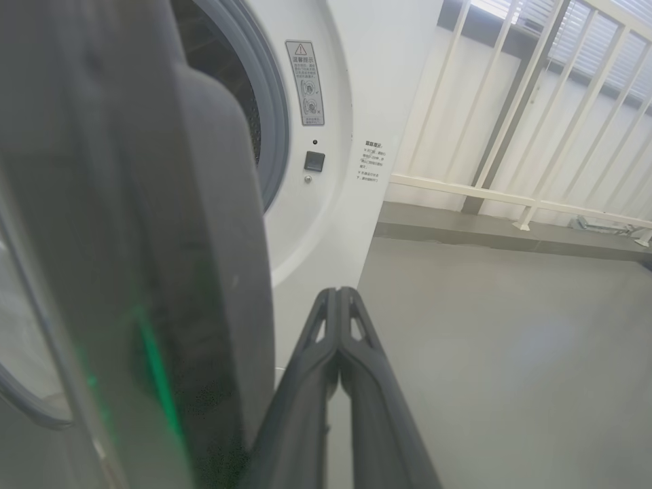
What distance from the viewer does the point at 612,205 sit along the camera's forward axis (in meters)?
1.57

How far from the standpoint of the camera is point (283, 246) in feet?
1.43

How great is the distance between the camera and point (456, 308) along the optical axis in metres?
1.00

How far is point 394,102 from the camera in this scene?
35.9cm

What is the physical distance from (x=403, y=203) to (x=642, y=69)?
1.07 meters

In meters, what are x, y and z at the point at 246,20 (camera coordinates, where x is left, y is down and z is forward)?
(0.071, -0.200, 0.300)

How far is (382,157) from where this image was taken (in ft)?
1.28

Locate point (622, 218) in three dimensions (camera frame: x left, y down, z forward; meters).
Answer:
(-1.515, -0.132, 1.626)

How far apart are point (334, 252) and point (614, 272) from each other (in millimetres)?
1731

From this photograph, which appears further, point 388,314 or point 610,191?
point 610,191

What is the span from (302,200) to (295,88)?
12.4cm

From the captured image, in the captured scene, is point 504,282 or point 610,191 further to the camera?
point 610,191

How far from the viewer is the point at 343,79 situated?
340mm

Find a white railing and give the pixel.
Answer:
(558, 102)

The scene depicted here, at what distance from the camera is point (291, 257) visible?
443mm

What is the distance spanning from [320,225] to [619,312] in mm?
1376

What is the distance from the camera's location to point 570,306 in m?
1.16

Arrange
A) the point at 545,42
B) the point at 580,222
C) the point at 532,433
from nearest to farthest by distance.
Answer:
the point at 532,433 → the point at 545,42 → the point at 580,222
